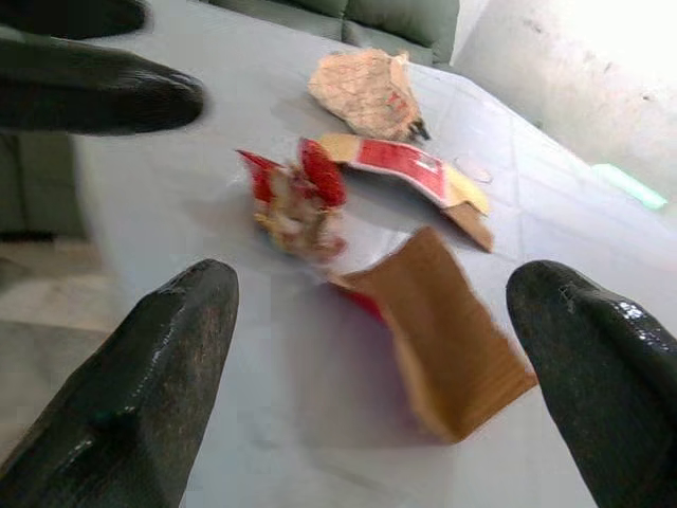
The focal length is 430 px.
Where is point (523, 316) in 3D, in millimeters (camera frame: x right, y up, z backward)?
(43, -16, -97)

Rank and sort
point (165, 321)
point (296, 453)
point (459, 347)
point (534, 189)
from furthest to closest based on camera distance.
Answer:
point (534, 189), point (459, 347), point (296, 453), point (165, 321)

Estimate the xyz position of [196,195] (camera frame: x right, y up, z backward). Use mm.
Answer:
(-85, 32, -260)

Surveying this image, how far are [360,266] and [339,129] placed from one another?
0.652 ft

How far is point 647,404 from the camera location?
0.062 metres

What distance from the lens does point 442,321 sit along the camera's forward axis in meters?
0.225

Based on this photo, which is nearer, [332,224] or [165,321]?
[165,321]

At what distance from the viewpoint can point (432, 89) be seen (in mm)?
714

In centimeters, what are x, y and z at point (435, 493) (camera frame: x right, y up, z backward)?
(4.1, -10.0, -17.4)

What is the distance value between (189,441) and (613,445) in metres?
0.069

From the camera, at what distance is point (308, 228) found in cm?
23.4

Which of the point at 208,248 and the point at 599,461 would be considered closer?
the point at 599,461

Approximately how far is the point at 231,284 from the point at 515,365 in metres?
0.140

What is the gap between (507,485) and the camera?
0.624 feet

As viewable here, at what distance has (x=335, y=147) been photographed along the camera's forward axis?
36.2 centimetres

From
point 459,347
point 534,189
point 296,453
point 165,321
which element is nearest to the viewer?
point 165,321

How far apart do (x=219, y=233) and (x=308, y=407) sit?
4.38 inches

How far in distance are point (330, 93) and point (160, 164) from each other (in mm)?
211

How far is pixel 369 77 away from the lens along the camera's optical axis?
40.9 centimetres

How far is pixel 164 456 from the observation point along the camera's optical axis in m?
0.063

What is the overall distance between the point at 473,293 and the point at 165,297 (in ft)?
0.557

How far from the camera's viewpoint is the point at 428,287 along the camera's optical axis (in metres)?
0.236

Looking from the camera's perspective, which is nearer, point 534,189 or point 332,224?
point 332,224
